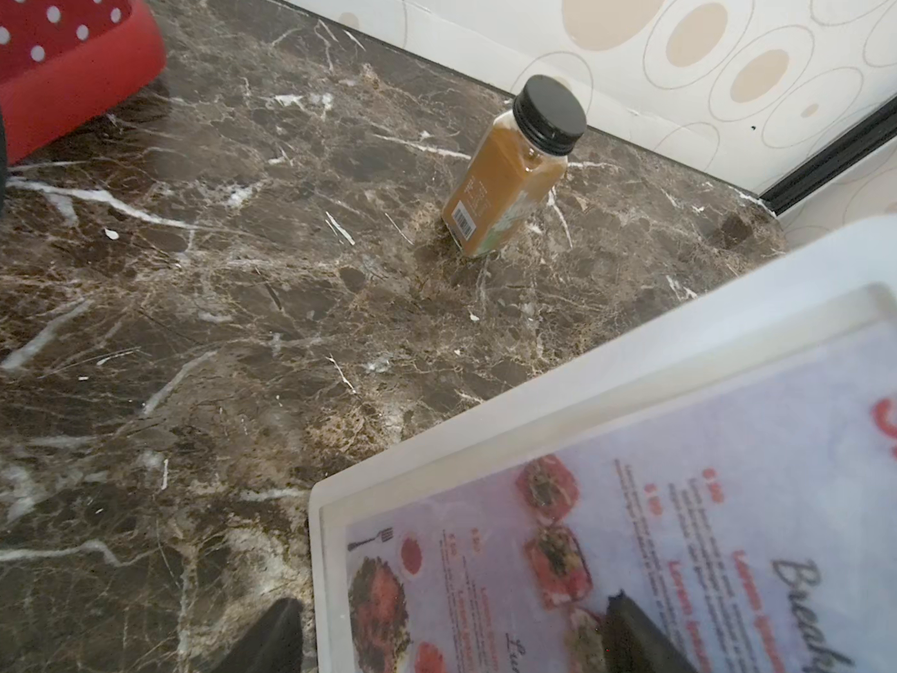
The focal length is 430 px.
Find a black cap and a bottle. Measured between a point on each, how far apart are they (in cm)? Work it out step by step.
Black cap: at (548, 113), depth: about 23.7 cm
Bottle: at (518, 164), depth: about 25.4 cm
Difference in the image plane: about 2.3 cm
Depth difference = 25.4 - 23.7 = 1.7 cm
Distance = sqrt(difference in the image plane^2 + depth difference^2) = sqrt(2.3^2 + 1.7^2) = 2.9 cm
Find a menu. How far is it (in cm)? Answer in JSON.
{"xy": [788, 508], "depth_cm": 7.4}
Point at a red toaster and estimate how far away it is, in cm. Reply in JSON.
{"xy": [71, 49], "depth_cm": 20.1}
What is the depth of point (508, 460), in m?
0.120
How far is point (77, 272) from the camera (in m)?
0.204
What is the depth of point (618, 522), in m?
0.095
